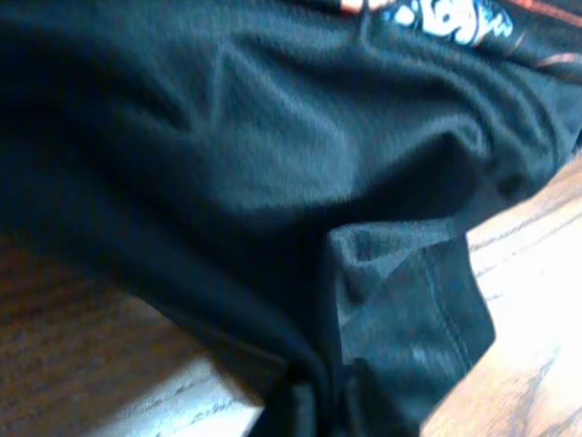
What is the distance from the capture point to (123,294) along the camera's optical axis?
0.326ft

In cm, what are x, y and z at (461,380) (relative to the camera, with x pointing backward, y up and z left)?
(-15.1, -5.3, -5.6)

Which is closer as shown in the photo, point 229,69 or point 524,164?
point 229,69

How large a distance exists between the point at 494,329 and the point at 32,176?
143 mm

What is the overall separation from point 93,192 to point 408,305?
0.298 feet

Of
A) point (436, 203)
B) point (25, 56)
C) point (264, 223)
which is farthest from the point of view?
point (436, 203)

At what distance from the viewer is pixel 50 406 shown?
92mm

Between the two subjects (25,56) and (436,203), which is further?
(436,203)

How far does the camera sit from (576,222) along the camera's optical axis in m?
0.185

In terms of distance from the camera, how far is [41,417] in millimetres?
92

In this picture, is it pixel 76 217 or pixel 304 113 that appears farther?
pixel 304 113

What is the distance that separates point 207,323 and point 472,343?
0.306 ft

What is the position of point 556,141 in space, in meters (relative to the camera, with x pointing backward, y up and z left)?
(-0.167, 0.028, -0.098)

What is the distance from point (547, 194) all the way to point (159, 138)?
146mm

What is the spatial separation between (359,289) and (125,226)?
0.207ft

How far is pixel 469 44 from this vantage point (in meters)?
0.141

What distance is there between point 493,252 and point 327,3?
0.320 ft

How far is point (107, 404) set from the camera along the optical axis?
0.098 m

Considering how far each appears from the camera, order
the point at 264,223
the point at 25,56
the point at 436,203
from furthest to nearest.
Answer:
1. the point at 436,203
2. the point at 264,223
3. the point at 25,56

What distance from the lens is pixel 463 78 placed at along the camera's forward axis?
0.473 feet

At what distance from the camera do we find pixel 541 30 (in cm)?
15.8

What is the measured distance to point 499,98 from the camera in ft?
0.498

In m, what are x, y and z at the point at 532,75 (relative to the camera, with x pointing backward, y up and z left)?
(-0.161, 0.051, -0.086)
